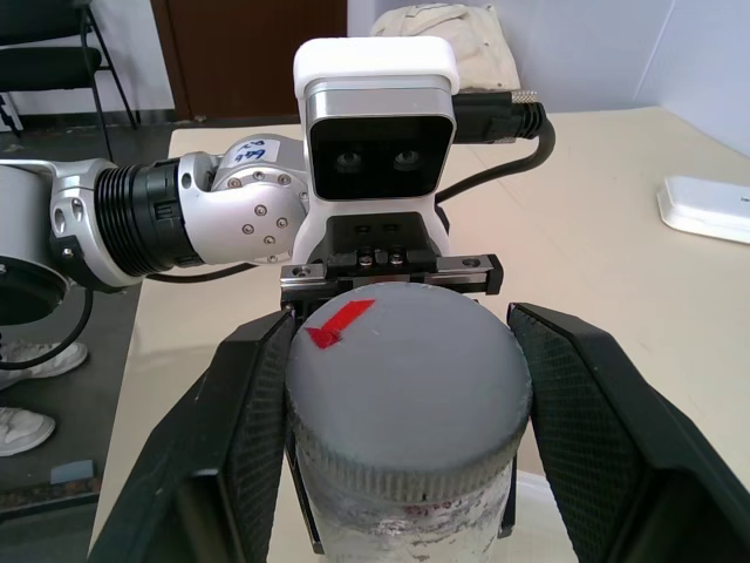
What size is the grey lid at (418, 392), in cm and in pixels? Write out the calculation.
Real span ~ 4.4 cm
Edges: (290, 392), (530, 392)
Span in pixels = 530 - 290 = 240 px
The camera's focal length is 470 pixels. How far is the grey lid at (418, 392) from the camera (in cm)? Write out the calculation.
Distance from the camera = focal length * real span / span in pixels = 470 * 4.4 / 240 = 8.6 cm
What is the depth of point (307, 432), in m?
0.080
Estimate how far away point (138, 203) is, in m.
0.223
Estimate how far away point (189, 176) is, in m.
0.223
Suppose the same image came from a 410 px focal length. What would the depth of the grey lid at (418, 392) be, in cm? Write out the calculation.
Distance from the camera = focal length * real span / span in pixels = 410 * 4.4 / 240 = 7.5 cm
